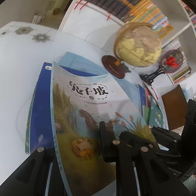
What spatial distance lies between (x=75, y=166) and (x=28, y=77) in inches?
8.54

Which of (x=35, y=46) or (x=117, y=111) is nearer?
(x=117, y=111)

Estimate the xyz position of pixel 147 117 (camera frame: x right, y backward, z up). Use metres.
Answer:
(0.211, -0.350, -0.081)

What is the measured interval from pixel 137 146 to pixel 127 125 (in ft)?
0.143

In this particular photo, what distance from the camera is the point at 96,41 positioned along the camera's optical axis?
1.335 ft

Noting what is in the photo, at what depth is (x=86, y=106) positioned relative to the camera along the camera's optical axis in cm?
15.0

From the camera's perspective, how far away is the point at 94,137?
0.112 meters

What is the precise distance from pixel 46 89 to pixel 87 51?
0.263 metres

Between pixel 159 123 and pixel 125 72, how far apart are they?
0.316 metres

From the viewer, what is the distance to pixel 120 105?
0.179m

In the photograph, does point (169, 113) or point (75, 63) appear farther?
point (169, 113)

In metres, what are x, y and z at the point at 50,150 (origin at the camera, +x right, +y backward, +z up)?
(-0.042, -0.067, -0.048)

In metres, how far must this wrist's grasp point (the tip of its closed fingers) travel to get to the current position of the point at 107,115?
0.042

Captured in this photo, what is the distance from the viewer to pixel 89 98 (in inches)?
6.81

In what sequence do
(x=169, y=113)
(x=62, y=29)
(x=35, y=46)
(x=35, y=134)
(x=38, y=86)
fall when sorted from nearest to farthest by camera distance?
1. (x=35, y=134)
2. (x=38, y=86)
3. (x=35, y=46)
4. (x=62, y=29)
5. (x=169, y=113)

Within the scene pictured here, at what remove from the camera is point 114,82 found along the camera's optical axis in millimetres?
227

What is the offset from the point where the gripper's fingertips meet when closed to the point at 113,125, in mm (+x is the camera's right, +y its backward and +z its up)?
(35, -18, -6)

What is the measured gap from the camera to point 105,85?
0.714ft

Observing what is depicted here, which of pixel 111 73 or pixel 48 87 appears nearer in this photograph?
pixel 48 87

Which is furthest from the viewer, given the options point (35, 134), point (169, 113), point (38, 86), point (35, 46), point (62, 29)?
point (169, 113)

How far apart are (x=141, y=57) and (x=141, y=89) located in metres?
0.237

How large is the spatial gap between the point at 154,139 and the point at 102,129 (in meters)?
0.097

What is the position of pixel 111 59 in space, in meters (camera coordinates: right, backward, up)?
(0.063, -0.399, 0.175)

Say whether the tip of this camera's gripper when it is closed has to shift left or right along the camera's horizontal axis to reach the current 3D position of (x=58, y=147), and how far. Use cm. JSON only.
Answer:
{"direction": "left", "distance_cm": 2.5}

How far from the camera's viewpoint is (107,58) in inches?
15.30

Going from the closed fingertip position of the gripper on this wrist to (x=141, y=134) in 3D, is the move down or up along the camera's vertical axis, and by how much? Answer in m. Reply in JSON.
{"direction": "down", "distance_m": 0.021}

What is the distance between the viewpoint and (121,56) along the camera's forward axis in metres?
0.316
